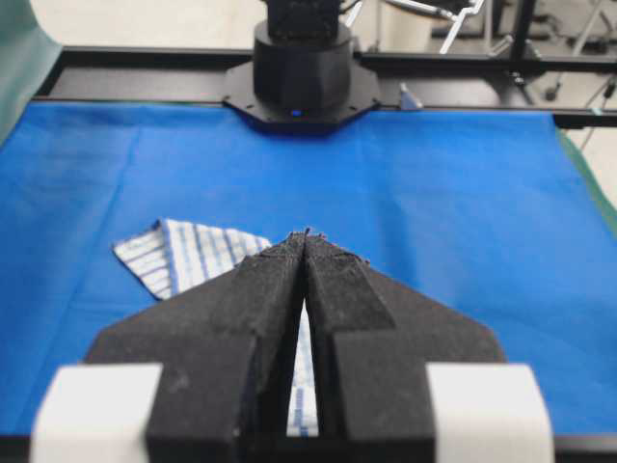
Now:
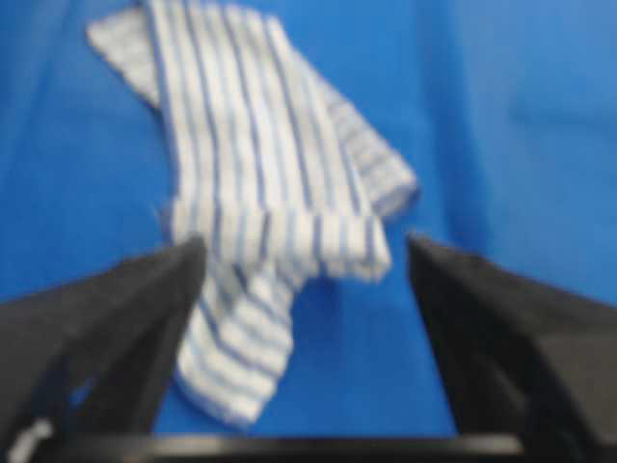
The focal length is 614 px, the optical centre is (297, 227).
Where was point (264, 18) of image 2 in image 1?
[255, 236]
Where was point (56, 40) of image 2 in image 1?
[89, 251]
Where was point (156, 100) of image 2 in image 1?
[168, 296]
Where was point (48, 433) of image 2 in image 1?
on the gripper
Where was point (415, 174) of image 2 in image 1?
hidden
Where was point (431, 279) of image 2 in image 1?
on the gripper
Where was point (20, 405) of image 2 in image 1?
on the gripper
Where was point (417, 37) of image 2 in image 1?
[375, 249]
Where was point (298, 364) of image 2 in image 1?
out of view
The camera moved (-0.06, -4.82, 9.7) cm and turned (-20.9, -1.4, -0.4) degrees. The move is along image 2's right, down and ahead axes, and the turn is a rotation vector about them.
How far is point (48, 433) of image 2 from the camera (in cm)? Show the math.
In image 1: it moves with the camera, so can't triangulate
Depth by eye ≈ 8.8 cm
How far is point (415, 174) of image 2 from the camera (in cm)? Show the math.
In image 1: hidden, so can't triangulate
Depth by eye ≈ 40.3 cm
